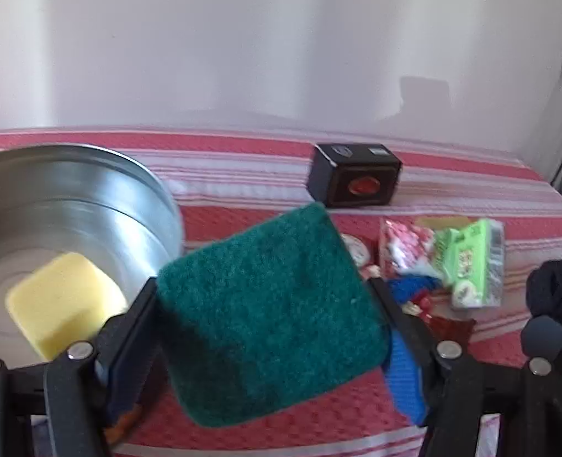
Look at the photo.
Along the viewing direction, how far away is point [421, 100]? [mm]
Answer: 532
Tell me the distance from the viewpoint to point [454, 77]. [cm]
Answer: 51.1
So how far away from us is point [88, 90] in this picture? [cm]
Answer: 42.3
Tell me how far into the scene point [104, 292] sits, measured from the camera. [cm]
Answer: 19.4
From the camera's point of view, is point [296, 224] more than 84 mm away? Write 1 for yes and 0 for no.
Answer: 1
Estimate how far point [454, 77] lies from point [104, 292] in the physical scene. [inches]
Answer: 24.3
